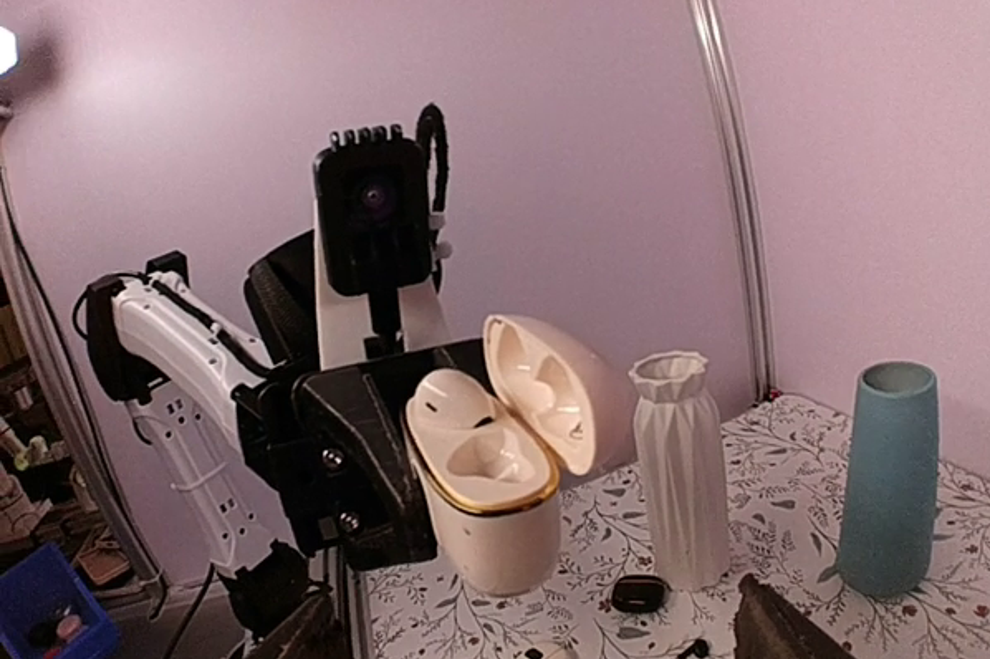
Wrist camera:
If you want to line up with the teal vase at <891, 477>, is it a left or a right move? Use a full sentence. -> Relative to my fingers, the teal vase at <891, 477> is on my right.
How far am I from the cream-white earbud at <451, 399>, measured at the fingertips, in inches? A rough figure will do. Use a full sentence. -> The distance separating the cream-white earbud at <451, 399> from the fingertips is 2 inches.
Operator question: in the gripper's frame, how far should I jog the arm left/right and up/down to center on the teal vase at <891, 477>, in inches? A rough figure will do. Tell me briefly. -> It's 12 inches right and 7 inches down.
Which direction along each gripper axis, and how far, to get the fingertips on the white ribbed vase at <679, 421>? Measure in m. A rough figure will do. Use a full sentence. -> It's 0.13 metres right, 0.18 metres down and 0.33 metres forward in the gripper's frame.
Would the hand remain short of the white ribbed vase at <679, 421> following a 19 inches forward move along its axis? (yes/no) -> No
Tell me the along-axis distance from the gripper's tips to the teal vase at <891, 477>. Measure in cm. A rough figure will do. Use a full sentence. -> Counting only the direction the gripper points, the teal vase at <891, 477> is ahead of the jaw tips by 24 centimetres.
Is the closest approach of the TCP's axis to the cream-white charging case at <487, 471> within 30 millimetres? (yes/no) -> Yes
